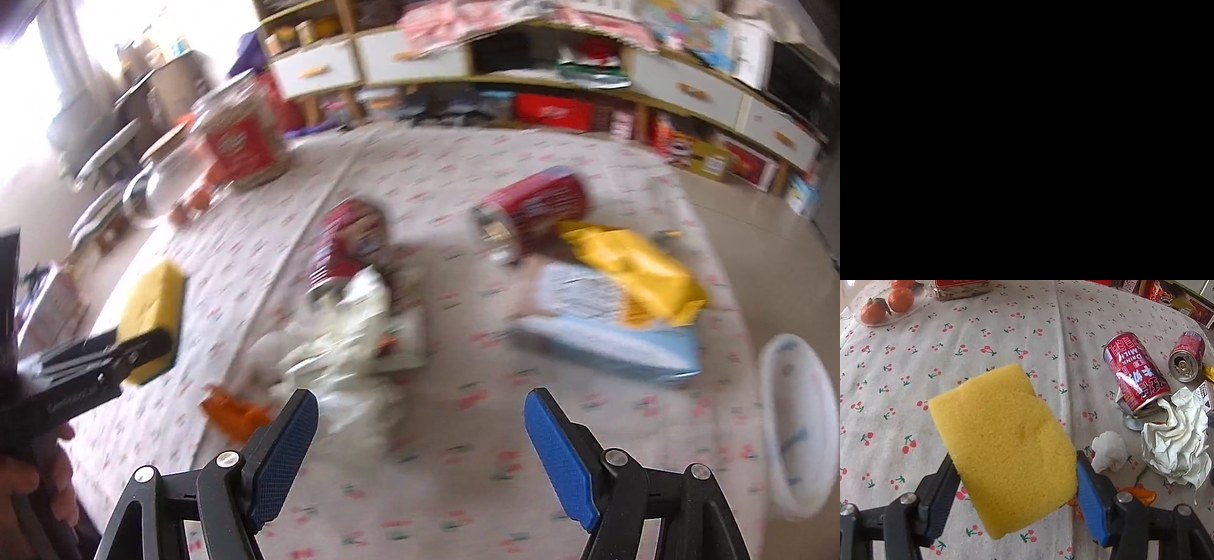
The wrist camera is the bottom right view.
To fit around the yellow sponge located at [1006, 447], the fingers should spread 57 mm.
The distance from the camera to the yellow sponge located at [1006, 447] is 105 mm.
